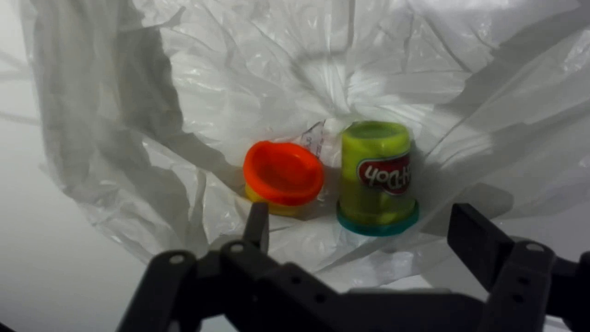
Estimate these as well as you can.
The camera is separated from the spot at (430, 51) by eighteen centimetres.
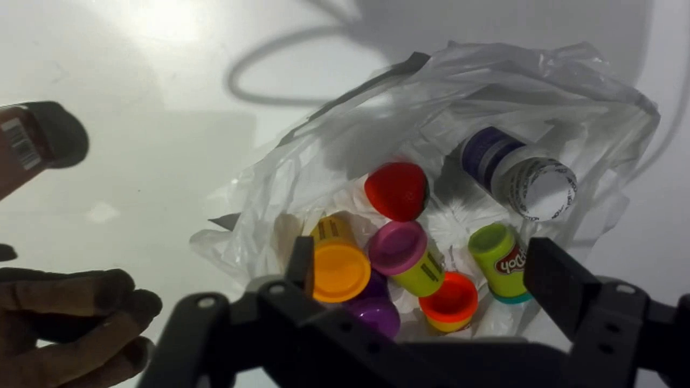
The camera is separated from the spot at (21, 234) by thirty centimetres.
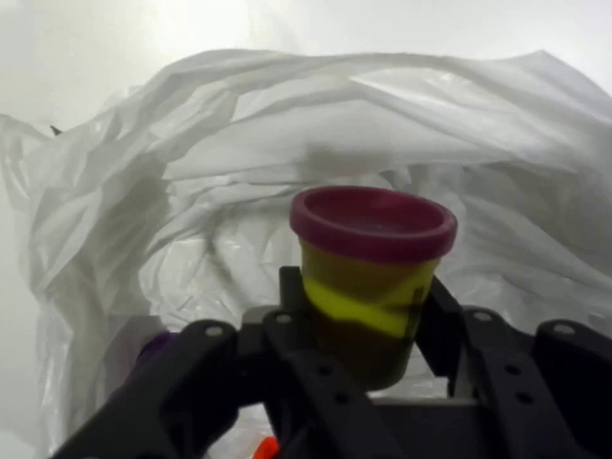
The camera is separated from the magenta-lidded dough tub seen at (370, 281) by thirteen centimetres.
